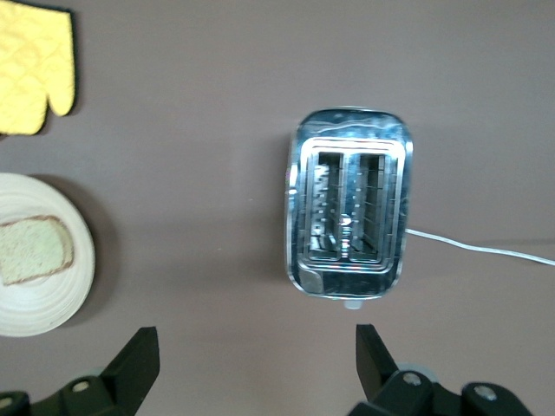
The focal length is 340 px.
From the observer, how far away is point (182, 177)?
611 millimetres

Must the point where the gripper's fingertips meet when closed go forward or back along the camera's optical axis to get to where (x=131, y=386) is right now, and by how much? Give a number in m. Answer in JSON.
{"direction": "back", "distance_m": 0.041}

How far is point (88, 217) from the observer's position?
63.0cm

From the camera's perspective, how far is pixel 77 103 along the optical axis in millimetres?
602

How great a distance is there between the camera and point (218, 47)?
1.910 ft

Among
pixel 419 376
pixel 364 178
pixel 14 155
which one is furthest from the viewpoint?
pixel 14 155

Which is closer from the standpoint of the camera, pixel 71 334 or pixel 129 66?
pixel 129 66

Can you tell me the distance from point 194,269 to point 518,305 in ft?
1.977

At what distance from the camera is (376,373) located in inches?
4.53

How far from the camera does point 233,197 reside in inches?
24.04

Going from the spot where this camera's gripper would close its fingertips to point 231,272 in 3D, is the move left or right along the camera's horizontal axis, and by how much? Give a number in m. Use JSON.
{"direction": "left", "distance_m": 0.080}

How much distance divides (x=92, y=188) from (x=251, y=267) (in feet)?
1.090

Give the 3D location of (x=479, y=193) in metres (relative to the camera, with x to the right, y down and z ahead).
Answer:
(0.356, -0.028, 0.592)

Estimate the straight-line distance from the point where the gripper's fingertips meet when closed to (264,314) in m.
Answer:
0.491

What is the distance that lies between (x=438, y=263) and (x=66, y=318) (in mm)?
693

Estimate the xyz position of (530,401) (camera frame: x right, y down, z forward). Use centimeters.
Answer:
(47.5, 36.5, 63.2)

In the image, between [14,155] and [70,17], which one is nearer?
[70,17]

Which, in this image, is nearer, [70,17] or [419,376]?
[419,376]

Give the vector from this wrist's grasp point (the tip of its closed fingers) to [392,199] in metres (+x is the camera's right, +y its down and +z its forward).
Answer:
(0.155, -0.072, 0.267)

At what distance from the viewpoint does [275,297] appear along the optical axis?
2.065ft

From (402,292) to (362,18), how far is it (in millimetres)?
490

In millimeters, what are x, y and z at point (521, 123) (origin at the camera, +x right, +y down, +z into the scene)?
(419, -149, 575)

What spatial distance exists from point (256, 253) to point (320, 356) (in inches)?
9.25

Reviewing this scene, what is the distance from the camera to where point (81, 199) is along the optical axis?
62.6 cm

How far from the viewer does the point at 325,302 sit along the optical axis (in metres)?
0.627

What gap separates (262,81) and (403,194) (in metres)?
0.320

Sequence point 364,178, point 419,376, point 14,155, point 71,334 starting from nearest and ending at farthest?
point 419,376, point 364,178, point 14,155, point 71,334
